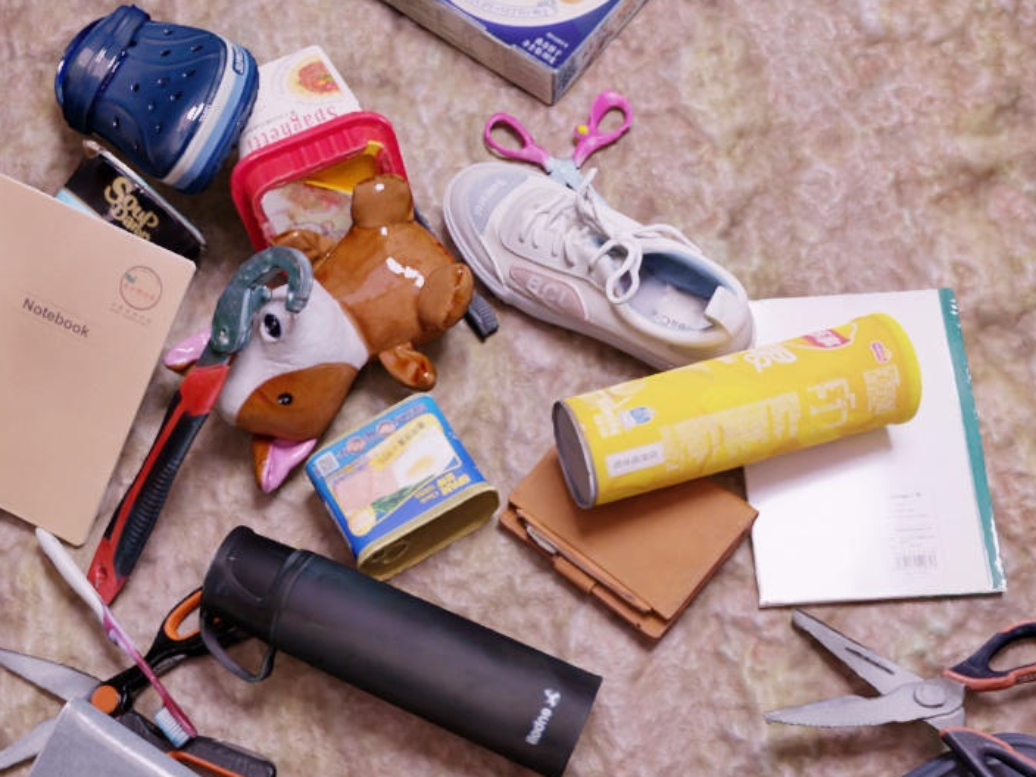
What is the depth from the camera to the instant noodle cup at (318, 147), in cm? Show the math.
Edges: (320, 48), (320, 234)
True span parallel to the image plane ~ 12.9 cm
Span in pixels = 234 - 48 = 186 px
Focal length ~ 1350 px
Distance from the camera = focal length * true span / span in pixels = 1350 * 12.9 / 186 = 93.6 cm
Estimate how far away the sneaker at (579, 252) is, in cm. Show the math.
Edges: (447, 185), (751, 338)
True span parallel to the image plane ~ 22.3 cm
Span in pixels = sqrt((751 - 447)**2 + (338 - 185)**2) = 340 px
Distance from the camera = focal length * true span / span in pixels = 1350 * 22.3 / 340 = 88.5 cm
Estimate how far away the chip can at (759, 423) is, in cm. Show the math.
Edges: (559, 458), (918, 360)
True span parallel to the image plane ~ 22.7 cm
Span in pixels = sqrt((918 - 559)**2 + (458 - 360)**2) = 372 px
Distance from the camera = focal length * true span / span in pixels = 1350 * 22.7 / 372 = 82.4 cm
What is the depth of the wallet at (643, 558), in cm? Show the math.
Edges: (543, 456), (709, 578)
True span parallel to the image plane ~ 13.1 cm
Span in pixels = sqrt((709 - 543)**2 + (578 - 456)**2) = 206 px
Distance from the camera = focal length * true span / span in pixels = 1350 * 13.1 / 206 = 85.8 cm
